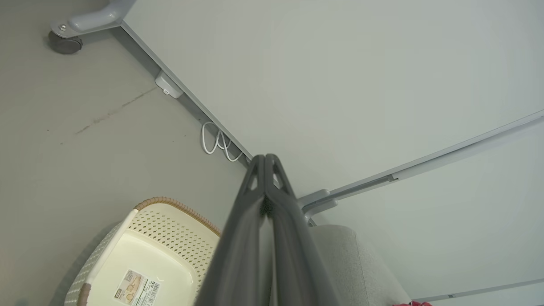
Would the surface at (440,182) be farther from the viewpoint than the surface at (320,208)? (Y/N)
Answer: N
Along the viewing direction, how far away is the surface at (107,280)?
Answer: About 401 millimetres
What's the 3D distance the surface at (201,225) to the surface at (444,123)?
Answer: About 783 millimetres
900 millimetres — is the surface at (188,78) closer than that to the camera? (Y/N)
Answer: Y
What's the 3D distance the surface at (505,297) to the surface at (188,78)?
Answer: About 1855 millimetres
